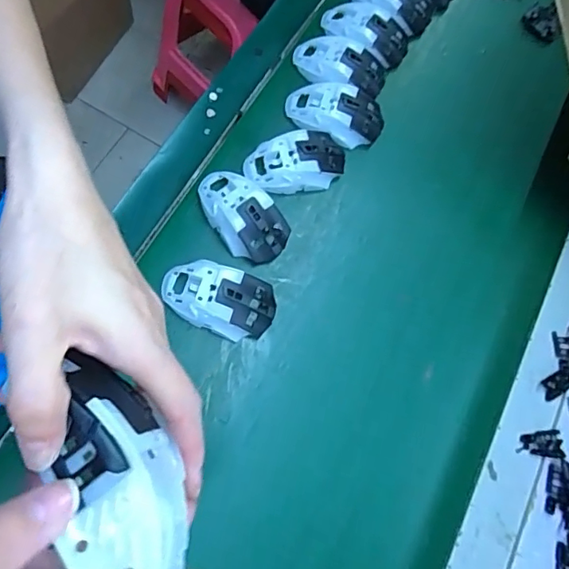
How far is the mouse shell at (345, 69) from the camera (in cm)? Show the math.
Endpoints: (293, 51), (385, 75)
Real size ≈ 11.8 cm
Apparent size = √((385 − 293)² + (75 − 51)²) = 95 px
Focal length ≈ 520 px
Depth = focal length × real size ÷ apparent size = 520 × 11.8 ÷ 95 = 64.6 cm
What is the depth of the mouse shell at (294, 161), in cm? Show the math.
Endpoints: (242, 168), (345, 156)
Real size ≈ 11.8 cm
Apparent size = √((345 − 242)² + (168 − 156)²) = 104 px
Depth = focal length × real size ÷ apparent size = 520 × 11.8 ÷ 104 = 59.0 cm
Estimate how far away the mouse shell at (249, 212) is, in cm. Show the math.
Endpoints: (211, 173), (274, 260)
Real size ≈ 11.8 cm
Apparent size = √((274 − 211)² + (260 − 173)²) = 107 px
Depth = focal length × real size ÷ apparent size = 520 × 11.8 ÷ 107 = 57.3 cm
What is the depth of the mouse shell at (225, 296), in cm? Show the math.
Endpoints: (164, 277), (272, 322)
Real size ≈ 12.0 cm
Apparent size = √((272 − 164)² + (322 − 277)²) = 117 px
Depth = focal length × real size ÷ apparent size = 520 × 12.0 ÷ 117 = 53.3 cm
